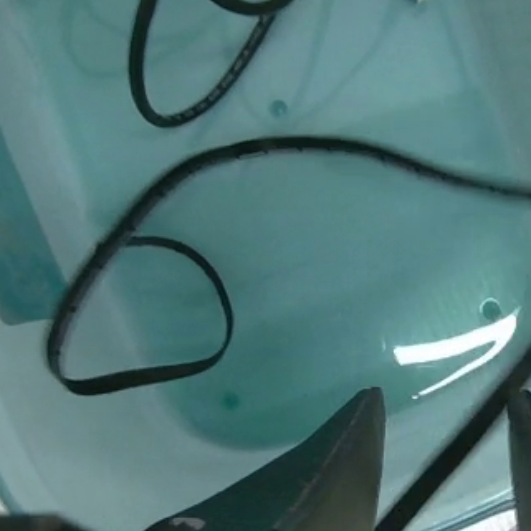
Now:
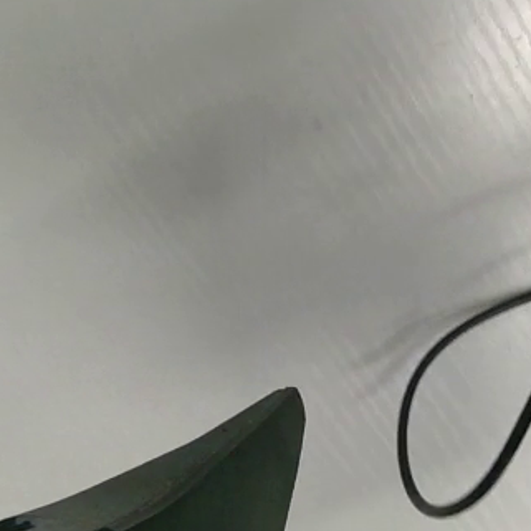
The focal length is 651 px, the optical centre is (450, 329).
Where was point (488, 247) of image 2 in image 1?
out of view
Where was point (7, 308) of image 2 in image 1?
out of view
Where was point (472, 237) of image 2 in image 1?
out of view
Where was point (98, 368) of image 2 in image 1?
out of view
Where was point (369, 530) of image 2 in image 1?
out of view
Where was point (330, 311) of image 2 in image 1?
out of view
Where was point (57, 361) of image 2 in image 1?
out of view
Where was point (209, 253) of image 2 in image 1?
out of view
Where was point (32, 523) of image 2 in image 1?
on the gripper
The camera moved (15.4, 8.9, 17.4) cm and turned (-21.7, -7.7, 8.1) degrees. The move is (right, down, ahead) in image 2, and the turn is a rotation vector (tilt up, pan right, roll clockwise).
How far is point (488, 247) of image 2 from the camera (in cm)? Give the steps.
In image 1: out of view, so can't triangulate
Estimated depth: about 19.4 cm
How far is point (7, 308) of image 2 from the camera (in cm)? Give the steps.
In image 1: out of view, so can't triangulate
Estimated depth: about 19.4 cm
